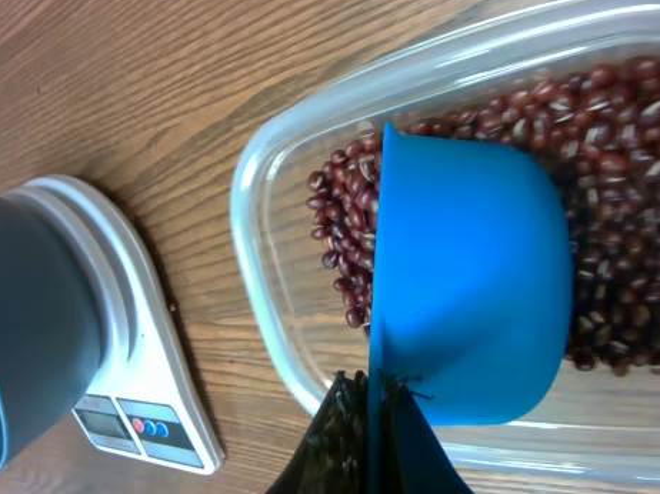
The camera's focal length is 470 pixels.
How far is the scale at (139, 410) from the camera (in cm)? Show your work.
Real size: about 22.1 cm
Edges: (51, 175), (160, 464)
Size in pixels = sqrt((160 - 51)^2 + (464 - 175)^2) = 309 px
Distance from the camera = focal length * real size / size in pixels = 470 * 22.1 / 309 = 33.6 cm
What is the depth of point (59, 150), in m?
0.32
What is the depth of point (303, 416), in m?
0.28
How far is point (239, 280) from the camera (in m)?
0.27
